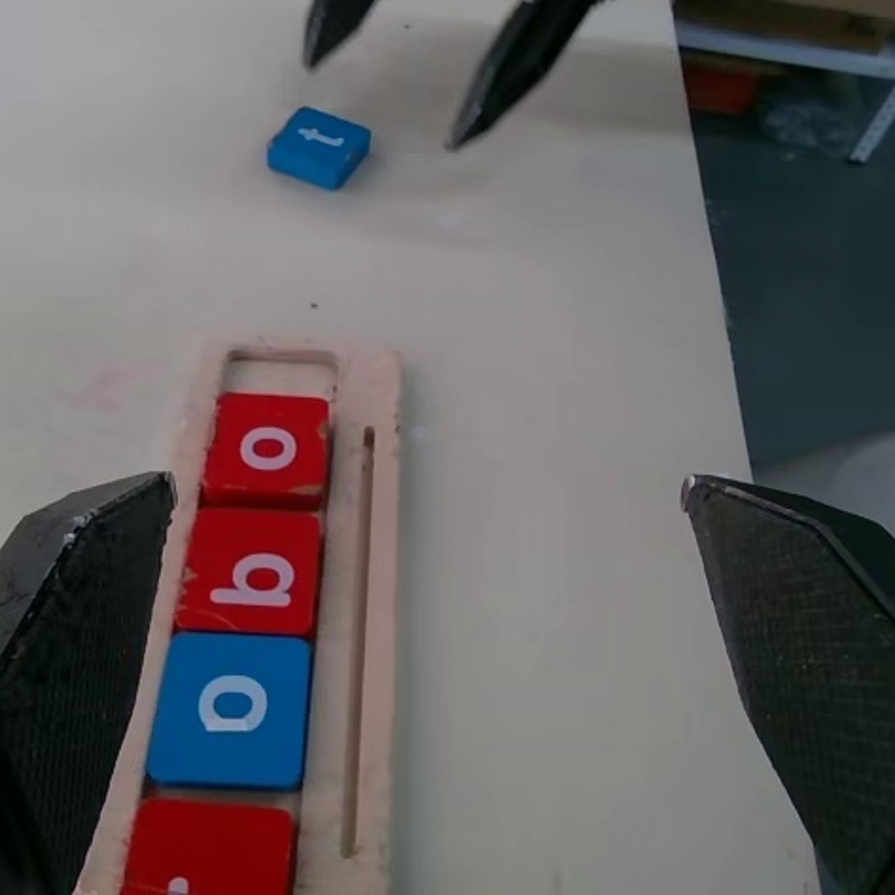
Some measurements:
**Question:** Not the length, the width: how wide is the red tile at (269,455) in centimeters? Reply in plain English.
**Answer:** 3.0 cm wide.

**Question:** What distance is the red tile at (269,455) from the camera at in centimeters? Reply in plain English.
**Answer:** Around 19.2 cm.

